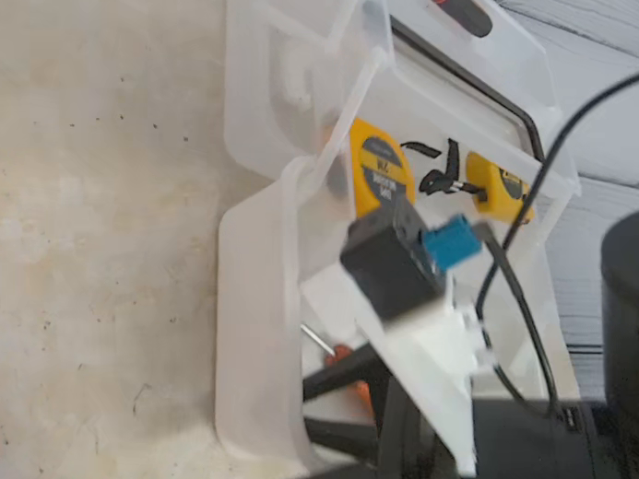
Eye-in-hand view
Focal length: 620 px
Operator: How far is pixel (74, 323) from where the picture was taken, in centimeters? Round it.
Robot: Approximately 30cm.
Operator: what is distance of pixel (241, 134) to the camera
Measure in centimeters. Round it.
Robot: Approximately 42cm.
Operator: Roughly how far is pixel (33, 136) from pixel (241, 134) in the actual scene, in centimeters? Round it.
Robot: Approximately 15cm.
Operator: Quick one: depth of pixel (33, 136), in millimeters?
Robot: Approximately 296mm.
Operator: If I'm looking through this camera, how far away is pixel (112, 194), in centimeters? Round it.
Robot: Approximately 33cm.
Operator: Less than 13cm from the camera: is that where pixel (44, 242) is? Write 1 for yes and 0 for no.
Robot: 0
